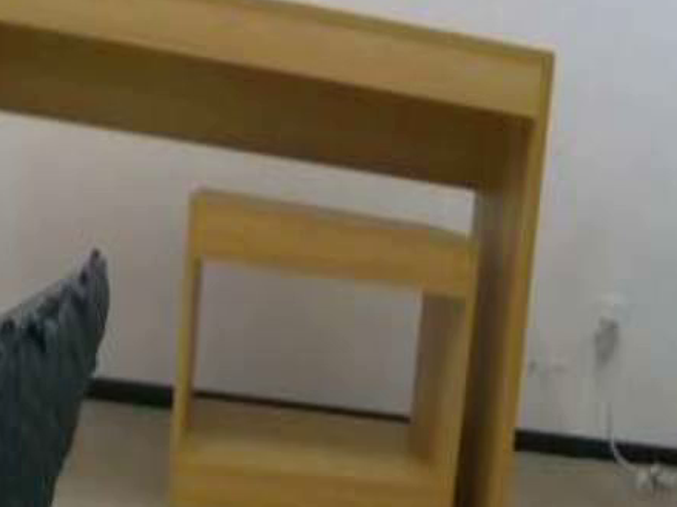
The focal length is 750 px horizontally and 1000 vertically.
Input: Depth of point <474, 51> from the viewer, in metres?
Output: 1.45 metres.
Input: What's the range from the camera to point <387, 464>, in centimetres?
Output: 159 centimetres.
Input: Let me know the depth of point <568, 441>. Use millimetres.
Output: 2154 millimetres.
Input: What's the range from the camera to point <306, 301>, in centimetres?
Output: 206 centimetres.
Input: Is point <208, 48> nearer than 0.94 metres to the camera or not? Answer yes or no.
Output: No.
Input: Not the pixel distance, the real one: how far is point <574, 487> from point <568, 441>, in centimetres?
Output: 23 centimetres.
